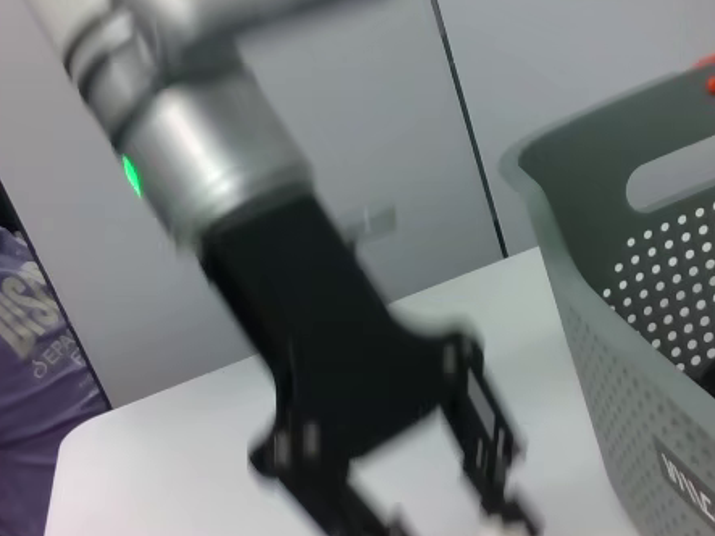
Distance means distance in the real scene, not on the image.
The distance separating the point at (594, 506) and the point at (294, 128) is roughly 43.1 cm.
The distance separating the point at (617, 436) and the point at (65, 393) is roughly 94.8 cm.
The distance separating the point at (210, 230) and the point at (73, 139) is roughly 47.6 cm.
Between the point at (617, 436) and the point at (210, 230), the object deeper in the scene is the point at (617, 436).
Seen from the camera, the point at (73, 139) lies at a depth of 79.4 cm.
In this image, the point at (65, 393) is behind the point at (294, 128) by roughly 42.6 cm.
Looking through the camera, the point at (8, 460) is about 123.5 cm away.
